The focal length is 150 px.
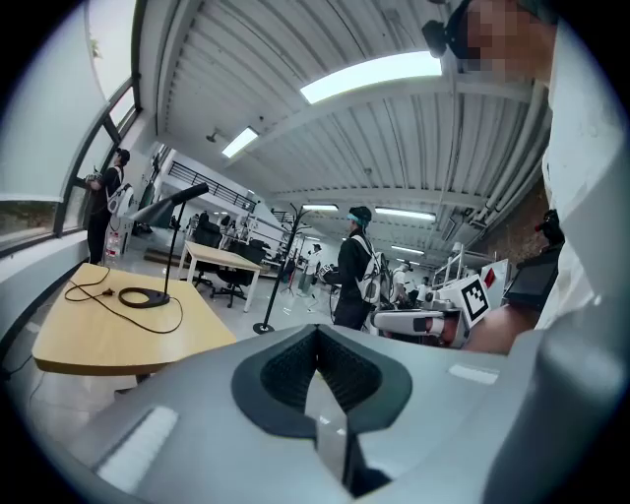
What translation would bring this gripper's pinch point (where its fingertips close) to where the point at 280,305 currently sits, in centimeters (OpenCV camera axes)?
(-69.3, 106.4, 280.6)

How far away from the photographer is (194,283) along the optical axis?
88.39 inches

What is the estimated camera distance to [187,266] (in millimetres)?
2772

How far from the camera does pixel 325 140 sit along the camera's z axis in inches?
77.86

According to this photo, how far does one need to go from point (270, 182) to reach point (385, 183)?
3.157 metres

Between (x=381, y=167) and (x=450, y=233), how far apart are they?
2.327 metres

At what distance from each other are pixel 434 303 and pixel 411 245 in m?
5.591

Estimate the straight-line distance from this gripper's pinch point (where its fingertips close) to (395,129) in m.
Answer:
2.236

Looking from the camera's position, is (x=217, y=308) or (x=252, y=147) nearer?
(x=217, y=308)

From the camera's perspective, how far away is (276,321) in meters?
2.183

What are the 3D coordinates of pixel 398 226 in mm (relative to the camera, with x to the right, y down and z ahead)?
(2614, -759, 4196)

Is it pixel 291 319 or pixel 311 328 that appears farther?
pixel 291 319

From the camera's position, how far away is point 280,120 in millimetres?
1756

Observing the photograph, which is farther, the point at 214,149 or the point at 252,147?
the point at 214,149

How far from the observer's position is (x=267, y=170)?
134.14 inches

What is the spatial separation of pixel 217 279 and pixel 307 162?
3.155 m

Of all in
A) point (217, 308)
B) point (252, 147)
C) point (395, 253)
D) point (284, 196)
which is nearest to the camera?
point (217, 308)

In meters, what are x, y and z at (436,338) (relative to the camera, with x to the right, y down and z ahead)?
(0.185, 0.131, 0.166)

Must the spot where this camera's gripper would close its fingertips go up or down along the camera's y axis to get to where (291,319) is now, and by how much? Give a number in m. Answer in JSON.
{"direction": "down", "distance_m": 1.139}

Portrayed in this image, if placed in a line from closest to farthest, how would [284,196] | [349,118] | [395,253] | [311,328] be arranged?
[311,328] → [349,118] → [284,196] → [395,253]

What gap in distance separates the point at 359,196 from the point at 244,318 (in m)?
3.134

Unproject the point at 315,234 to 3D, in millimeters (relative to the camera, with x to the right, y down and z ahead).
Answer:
(74, -603, 5327)

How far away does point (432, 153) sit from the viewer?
143.9cm

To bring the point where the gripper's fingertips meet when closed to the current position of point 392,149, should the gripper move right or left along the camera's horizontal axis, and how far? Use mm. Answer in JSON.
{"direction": "right", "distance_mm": 1107}

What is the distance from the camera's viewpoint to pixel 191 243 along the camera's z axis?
195.0 centimetres

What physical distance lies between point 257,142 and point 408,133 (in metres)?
2.329

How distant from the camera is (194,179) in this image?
168.48 inches
